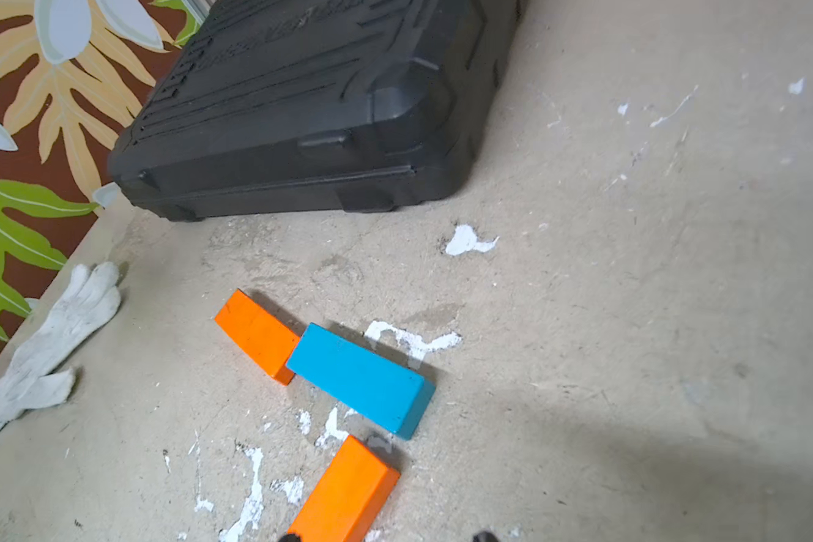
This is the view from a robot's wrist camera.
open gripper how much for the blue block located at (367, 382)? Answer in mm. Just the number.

29

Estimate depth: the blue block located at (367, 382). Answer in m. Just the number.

0.214

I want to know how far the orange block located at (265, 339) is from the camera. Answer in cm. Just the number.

26.8

